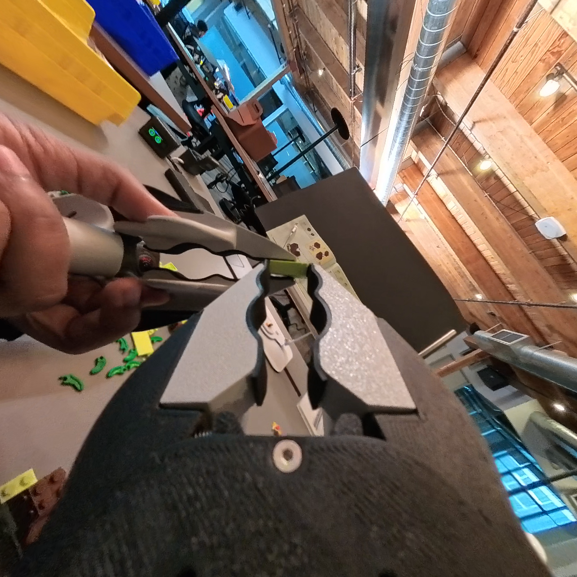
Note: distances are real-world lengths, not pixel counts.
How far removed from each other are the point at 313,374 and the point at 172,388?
0.134 feet

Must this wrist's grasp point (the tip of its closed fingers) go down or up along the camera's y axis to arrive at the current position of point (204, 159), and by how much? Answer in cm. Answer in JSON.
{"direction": "up", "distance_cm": 37.0}

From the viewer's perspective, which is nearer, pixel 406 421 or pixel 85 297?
pixel 406 421

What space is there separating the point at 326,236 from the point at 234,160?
188.4 cm

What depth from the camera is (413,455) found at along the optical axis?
53 millimetres

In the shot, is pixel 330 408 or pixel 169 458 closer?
pixel 169 458

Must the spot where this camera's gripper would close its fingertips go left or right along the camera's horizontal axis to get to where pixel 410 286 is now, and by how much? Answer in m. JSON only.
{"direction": "right", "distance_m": 0.268}

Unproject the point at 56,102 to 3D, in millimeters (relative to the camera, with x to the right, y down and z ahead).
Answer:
(-361, -290, 377)

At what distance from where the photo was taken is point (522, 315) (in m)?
4.282

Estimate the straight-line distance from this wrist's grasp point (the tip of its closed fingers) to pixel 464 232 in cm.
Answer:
606.0

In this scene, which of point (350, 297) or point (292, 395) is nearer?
point (350, 297)

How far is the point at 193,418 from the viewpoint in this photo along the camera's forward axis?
60 millimetres

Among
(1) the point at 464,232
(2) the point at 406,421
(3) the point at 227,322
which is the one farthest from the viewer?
(1) the point at 464,232

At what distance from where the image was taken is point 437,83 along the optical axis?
291.3 cm

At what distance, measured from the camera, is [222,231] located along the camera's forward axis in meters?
0.141

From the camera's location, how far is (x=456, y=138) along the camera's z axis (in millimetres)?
3722

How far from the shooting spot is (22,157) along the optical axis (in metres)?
0.105

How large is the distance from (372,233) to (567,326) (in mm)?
4952

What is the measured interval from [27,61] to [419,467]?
1.900 feet

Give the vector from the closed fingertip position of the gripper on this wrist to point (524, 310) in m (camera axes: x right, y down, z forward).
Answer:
(4.063, 0.395, 4.019)

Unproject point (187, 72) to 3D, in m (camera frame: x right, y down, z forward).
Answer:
(-0.905, -1.939, 2.174)

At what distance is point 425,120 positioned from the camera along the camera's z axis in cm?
392.1

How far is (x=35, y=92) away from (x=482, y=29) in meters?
4.100

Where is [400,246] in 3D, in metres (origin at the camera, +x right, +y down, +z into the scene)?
(0.256, -0.097, 0.556)

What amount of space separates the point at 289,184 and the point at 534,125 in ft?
8.982

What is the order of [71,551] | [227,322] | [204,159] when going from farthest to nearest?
[204,159] → [227,322] → [71,551]

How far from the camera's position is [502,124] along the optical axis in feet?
8.971
